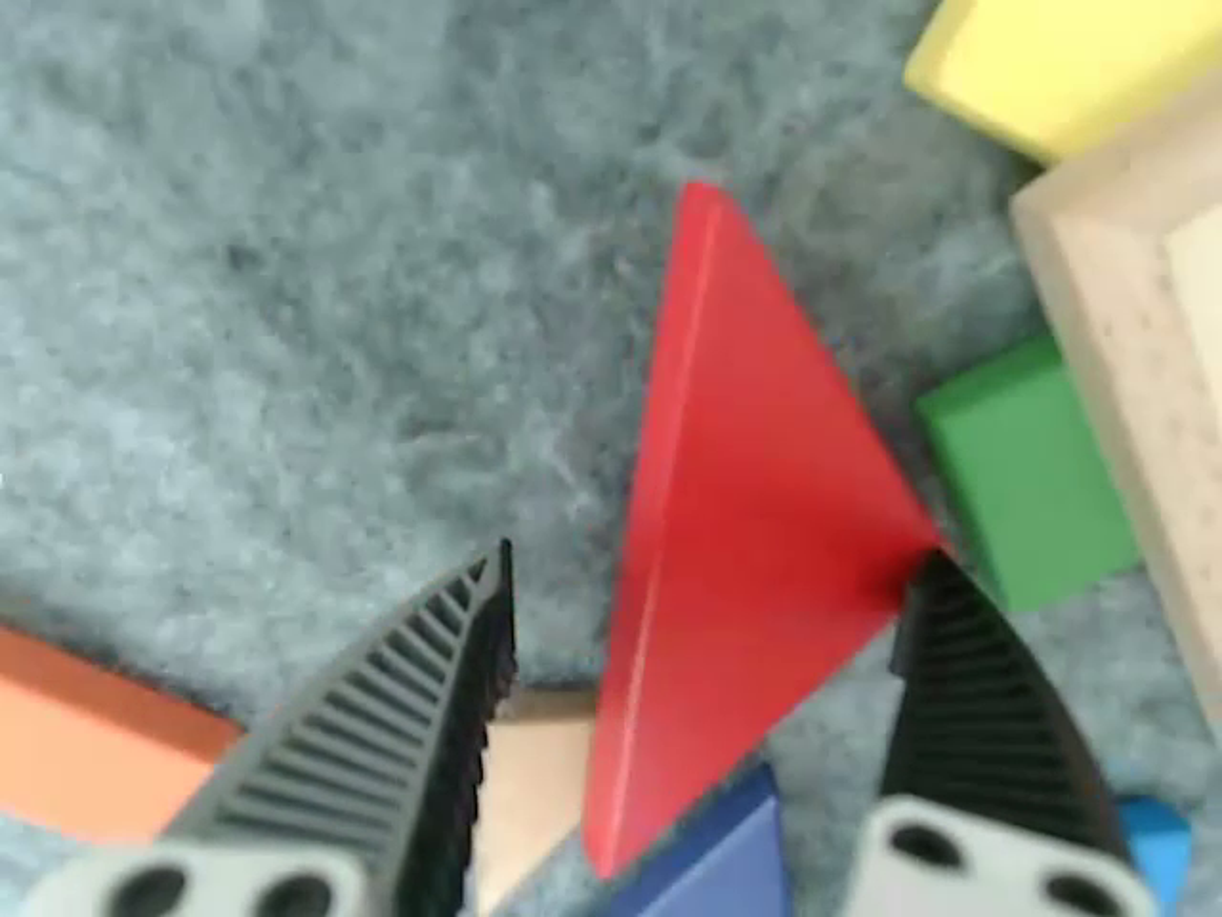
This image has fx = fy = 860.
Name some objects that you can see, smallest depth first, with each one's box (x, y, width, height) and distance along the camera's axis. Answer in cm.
- natural wooden block: [1014, 73, 208, 655]; 8.6 cm
- yellow block: [905, 0, 317, 162]; 8.8 cm
- green block: [916, 336, 224, 275]; 10.9 cm
- orange block: [0, 629, 242, 213]; 11.9 cm
- natural wooden block: [474, 692, 122, 223]; 12.7 cm
- dark blue block: [601, 764, 189, 153]; 13.4 cm
- dark blue block: [1121, 797, 70, 120]; 13.8 cm

